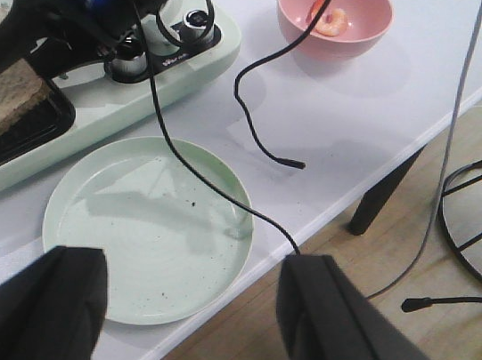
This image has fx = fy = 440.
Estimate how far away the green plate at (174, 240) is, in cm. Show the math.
True size ≈ 17.8 cm
Opposite edges: (69, 171), (215, 298)
Size in pixels = √((215 - 69)² + (298 - 171)²) = 194 px
Distance = focal length · true size / size in pixels = 440 · 17.8 / 194 = 40.4 cm
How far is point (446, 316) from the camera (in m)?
1.156
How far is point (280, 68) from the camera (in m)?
0.531
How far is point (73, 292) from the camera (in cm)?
9.3
